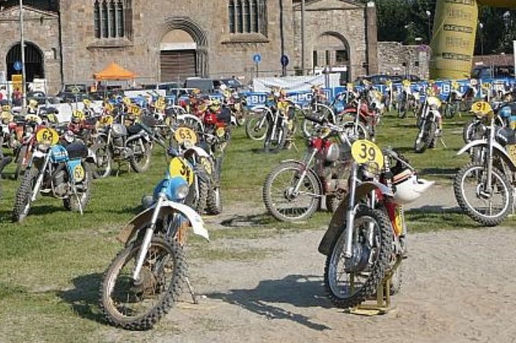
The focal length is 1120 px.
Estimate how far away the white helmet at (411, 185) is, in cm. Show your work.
Opposite edges: (392, 182), (434, 182)
Physical span ≈ 33.3 cm
Span in pixels = 434 − 392 = 42 px
Depth = focal length × physical span / span in pixels = 1120 × 33.3 / 42 = 888.0 cm
